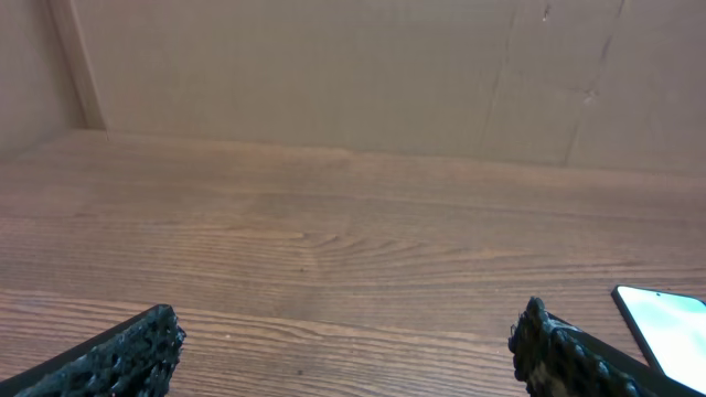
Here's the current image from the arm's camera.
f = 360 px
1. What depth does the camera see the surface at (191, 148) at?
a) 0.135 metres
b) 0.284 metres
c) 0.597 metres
c
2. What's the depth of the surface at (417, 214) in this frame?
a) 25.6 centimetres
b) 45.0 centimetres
b
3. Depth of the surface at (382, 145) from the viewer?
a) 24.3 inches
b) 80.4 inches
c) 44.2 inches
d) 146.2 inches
a
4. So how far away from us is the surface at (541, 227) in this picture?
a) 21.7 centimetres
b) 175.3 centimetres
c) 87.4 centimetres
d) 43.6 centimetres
d
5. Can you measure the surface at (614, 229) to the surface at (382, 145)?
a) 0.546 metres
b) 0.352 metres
b
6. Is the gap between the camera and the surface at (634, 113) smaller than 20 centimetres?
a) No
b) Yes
a
